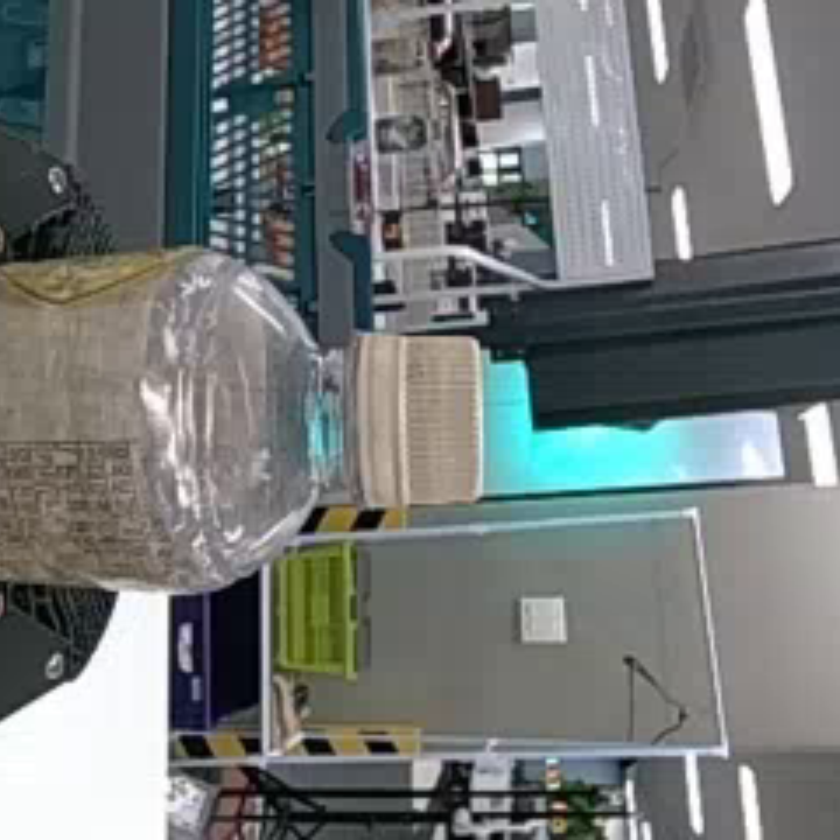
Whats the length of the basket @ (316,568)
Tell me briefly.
Around 32 cm long.

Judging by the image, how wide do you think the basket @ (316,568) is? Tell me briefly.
roughly 20 cm

